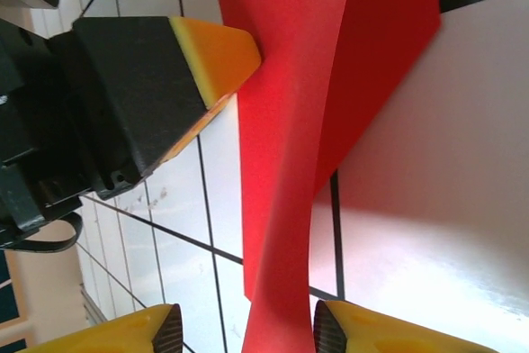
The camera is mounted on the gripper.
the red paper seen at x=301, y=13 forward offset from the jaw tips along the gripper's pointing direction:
7.7 cm
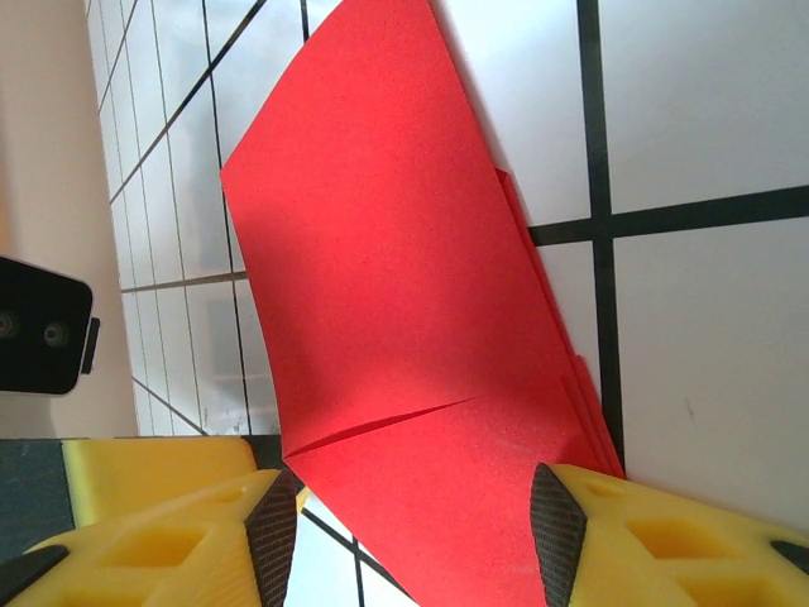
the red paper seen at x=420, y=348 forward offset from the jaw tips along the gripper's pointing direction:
3.8 cm
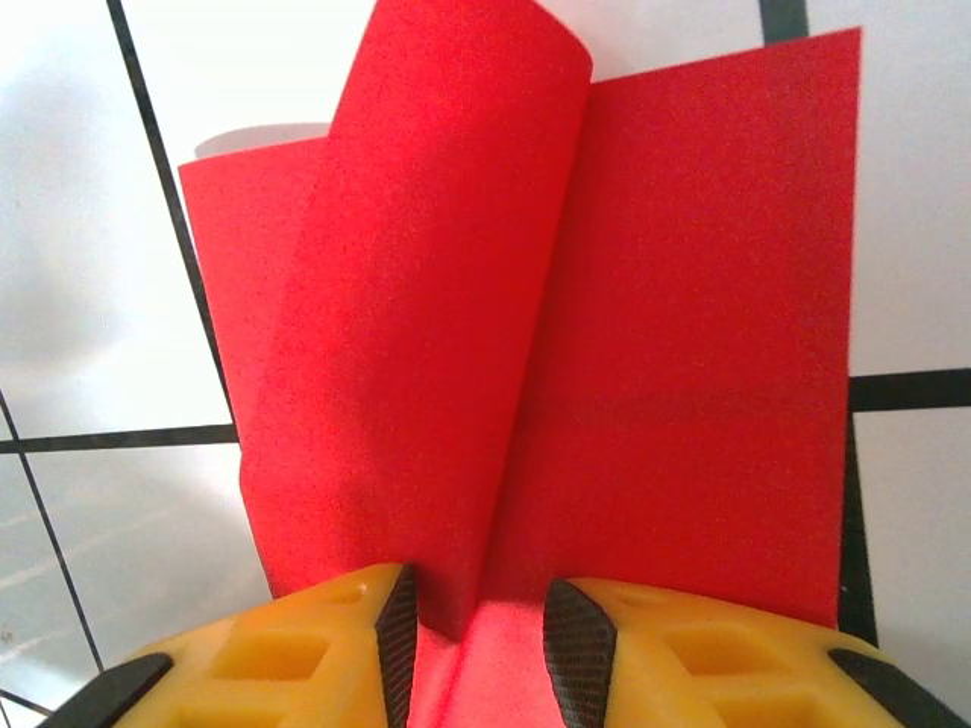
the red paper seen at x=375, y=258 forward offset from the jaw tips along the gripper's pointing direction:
0.6 cm
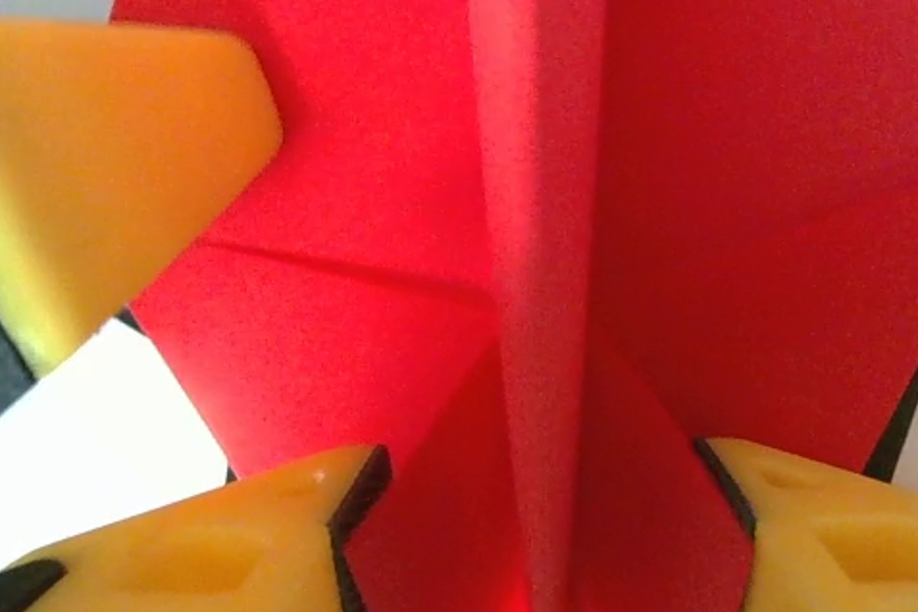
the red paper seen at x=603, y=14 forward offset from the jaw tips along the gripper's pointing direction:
1.7 cm
